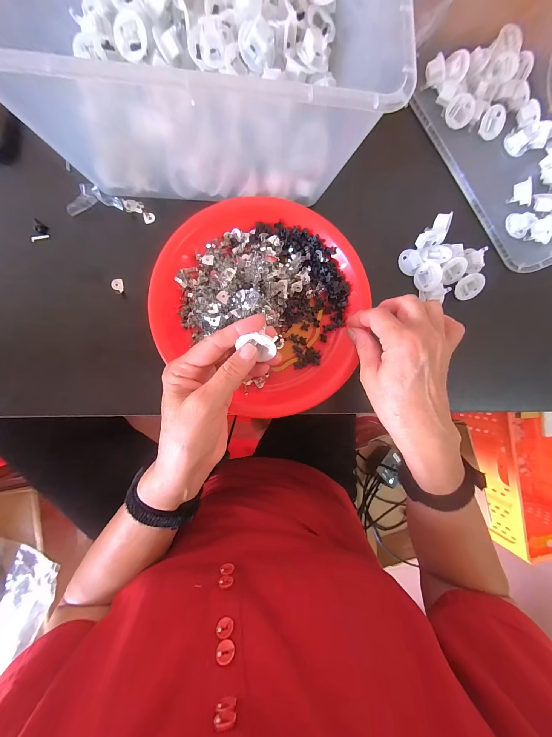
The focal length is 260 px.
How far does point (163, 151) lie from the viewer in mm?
264

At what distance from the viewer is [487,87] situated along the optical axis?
325mm

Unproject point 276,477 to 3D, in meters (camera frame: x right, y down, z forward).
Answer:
(0.000, 0.154, 0.368)

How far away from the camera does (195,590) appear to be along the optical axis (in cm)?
22.2

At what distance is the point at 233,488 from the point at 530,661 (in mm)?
290

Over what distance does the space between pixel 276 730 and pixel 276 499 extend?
18.6 cm

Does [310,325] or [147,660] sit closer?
[147,660]

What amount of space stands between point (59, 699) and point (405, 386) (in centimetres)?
31.8

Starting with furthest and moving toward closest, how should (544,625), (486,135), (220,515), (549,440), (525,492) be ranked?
1. (544,625)
2. (525,492)
3. (549,440)
4. (486,135)
5. (220,515)

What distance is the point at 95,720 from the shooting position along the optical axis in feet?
0.506

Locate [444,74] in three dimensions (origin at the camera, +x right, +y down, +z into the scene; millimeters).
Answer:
(202, -352, 313)

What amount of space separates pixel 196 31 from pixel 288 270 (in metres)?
0.227

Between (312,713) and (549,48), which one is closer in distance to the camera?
(312,713)

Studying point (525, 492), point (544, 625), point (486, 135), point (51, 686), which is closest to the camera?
point (51, 686)

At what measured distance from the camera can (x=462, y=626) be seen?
0.671ft

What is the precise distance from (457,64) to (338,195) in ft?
0.590

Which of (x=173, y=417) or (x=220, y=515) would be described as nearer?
(x=173, y=417)

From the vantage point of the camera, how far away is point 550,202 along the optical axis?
331mm

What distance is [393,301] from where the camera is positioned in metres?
0.245

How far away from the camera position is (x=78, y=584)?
0.253 metres

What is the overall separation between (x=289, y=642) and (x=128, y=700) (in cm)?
10.4

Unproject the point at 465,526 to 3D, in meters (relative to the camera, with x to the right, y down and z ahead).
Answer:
(0.181, 0.151, 0.250)

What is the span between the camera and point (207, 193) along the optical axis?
28.7cm
